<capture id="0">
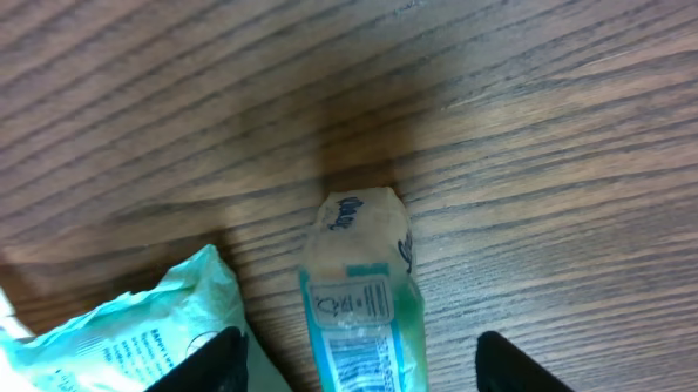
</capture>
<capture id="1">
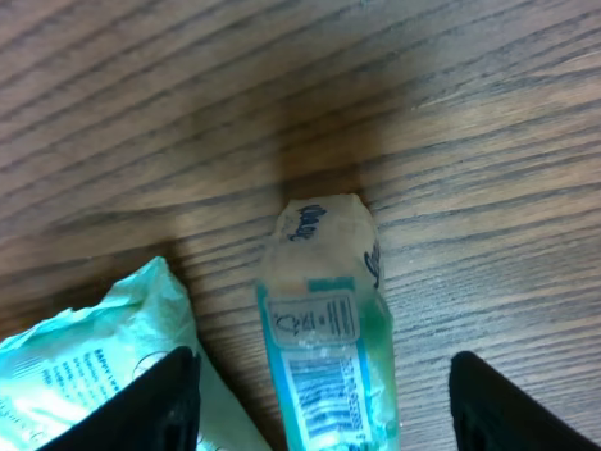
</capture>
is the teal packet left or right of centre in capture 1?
left
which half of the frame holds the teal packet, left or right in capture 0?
left
